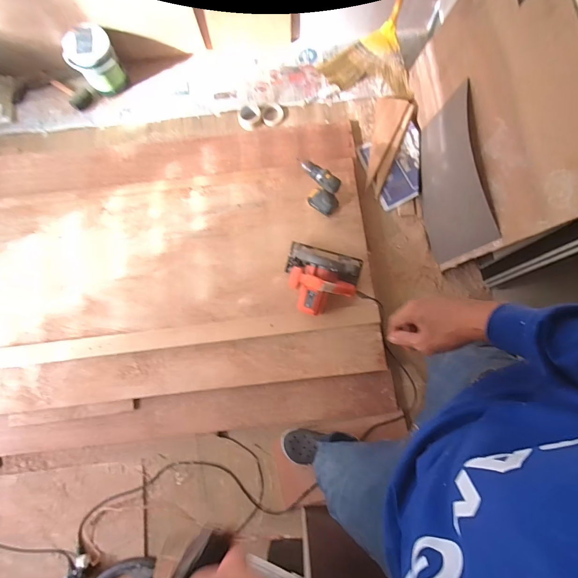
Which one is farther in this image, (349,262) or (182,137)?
(182,137)

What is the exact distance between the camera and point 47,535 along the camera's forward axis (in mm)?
1287

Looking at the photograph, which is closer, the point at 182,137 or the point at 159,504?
the point at 159,504

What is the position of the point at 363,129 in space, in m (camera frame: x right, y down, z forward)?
(0.329, -0.704, 1.584)

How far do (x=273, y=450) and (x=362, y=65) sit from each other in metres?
1.620

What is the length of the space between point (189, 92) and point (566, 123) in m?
1.387

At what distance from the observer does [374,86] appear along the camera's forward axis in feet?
5.209

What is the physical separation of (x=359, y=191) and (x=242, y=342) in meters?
0.789

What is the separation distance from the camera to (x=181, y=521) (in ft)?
4.223

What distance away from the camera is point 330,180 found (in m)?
1.248

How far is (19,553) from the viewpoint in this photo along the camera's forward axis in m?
1.261

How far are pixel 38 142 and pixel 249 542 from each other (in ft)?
5.881

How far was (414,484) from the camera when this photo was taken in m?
0.462

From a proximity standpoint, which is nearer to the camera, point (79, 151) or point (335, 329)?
point (335, 329)

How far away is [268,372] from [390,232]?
29.85 inches

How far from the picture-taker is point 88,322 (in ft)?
4.497

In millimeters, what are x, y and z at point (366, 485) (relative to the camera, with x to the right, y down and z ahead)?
(133, 340, 621)

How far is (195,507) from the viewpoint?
51.35 inches

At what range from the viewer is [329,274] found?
1253mm

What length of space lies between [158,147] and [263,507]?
1.474m

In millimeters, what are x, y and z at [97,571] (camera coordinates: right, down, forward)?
(-656, 967, 1233)
